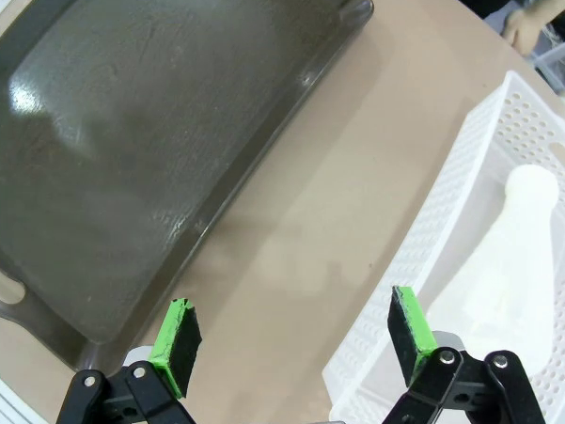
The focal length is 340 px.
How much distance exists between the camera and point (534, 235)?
0.280 m

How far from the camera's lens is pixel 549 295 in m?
0.275

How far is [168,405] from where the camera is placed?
7.5cm

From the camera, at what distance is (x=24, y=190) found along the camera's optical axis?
225mm

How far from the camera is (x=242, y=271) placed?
0.798 feet

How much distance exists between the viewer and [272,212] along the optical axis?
25.1 cm

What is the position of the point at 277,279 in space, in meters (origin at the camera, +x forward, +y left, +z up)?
(0.246, 0.003, -0.049)

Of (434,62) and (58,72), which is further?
(434,62)

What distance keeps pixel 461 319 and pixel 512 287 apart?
0.234ft

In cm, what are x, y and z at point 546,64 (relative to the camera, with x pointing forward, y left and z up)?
(107.1, -116.0, 66.7)

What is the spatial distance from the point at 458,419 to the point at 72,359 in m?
0.338

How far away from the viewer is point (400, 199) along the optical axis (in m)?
0.264

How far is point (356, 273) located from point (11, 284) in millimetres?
284

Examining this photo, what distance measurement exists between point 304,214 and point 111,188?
0.486 ft

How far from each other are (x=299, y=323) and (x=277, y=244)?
6.1 centimetres

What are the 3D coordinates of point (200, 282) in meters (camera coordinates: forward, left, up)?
(0.239, 0.059, -0.051)

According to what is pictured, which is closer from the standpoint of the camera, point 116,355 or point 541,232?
point 116,355

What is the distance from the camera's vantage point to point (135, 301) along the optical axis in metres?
0.230

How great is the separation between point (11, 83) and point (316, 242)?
1.039 feet

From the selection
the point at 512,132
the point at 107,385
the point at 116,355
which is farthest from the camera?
the point at 512,132

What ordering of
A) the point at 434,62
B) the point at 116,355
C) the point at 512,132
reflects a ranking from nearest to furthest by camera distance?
the point at 116,355
the point at 512,132
the point at 434,62

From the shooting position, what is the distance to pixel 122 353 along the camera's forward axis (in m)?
0.221
